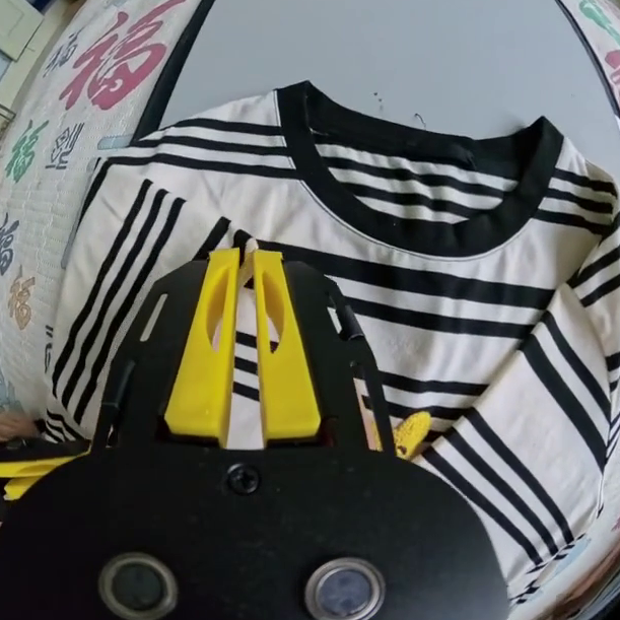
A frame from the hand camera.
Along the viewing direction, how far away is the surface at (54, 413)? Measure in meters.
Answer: 0.26 m.
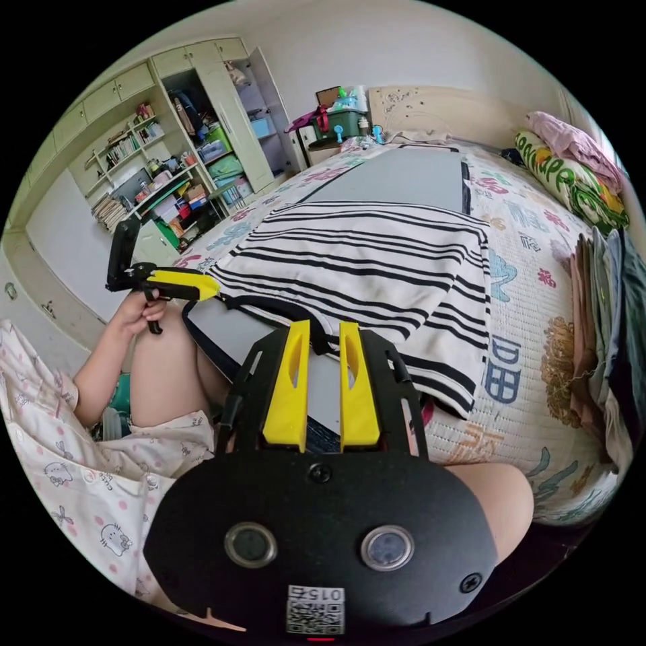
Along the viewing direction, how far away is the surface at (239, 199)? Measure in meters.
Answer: 2.65 m.
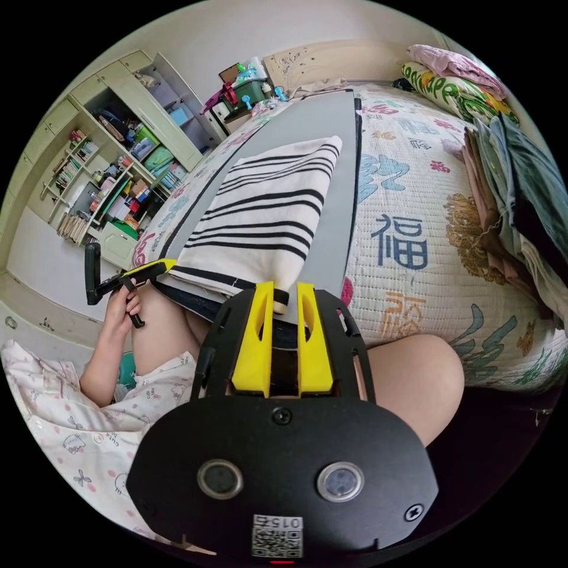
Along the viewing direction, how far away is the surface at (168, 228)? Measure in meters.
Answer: 0.63 m.
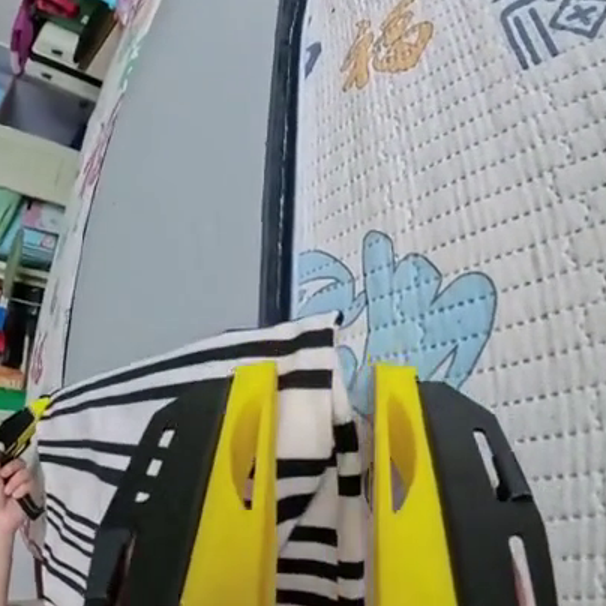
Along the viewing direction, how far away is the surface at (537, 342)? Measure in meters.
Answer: 0.17 m.
